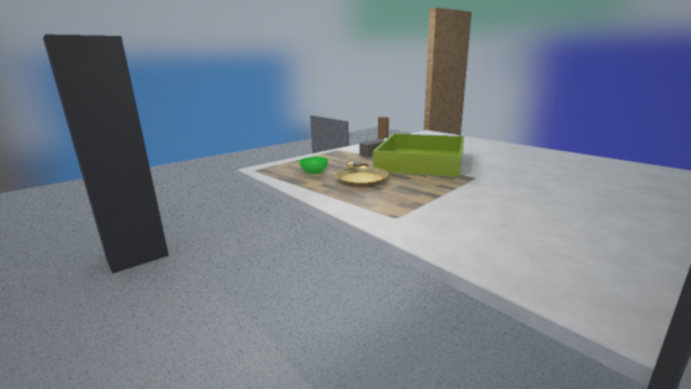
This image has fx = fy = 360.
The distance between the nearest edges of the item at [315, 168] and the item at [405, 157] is 146 mm.
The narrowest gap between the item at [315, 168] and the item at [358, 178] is 58 mm.
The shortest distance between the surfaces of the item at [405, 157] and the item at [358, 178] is 28 mm.
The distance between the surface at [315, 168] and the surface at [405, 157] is 286 mm.
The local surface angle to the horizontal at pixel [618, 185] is 0 deg.
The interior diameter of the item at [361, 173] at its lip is 157 mm.
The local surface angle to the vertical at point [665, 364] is 0 deg.
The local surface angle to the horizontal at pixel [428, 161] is 90 deg.
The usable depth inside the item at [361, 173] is 16 mm.
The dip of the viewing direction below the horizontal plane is 20 deg.
